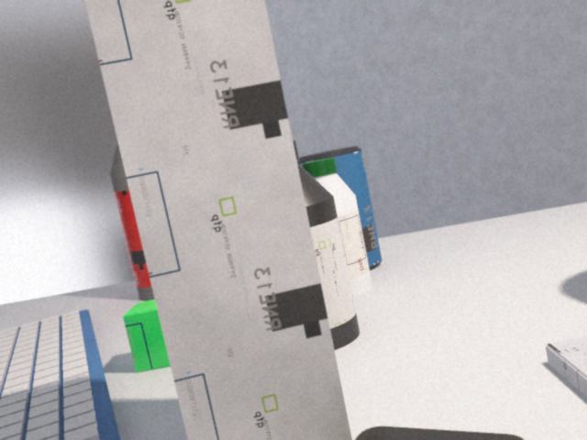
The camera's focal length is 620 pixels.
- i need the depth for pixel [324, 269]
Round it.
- 0.40 meters
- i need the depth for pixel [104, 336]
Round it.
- 0.57 meters
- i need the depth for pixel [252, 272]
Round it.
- 0.26 meters
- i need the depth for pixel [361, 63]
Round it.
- 4.29 meters
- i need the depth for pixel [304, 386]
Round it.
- 0.27 meters
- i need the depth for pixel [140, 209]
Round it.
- 0.25 meters
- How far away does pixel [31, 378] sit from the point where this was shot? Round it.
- 0.44 meters
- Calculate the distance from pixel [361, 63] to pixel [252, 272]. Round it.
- 4.21 meters
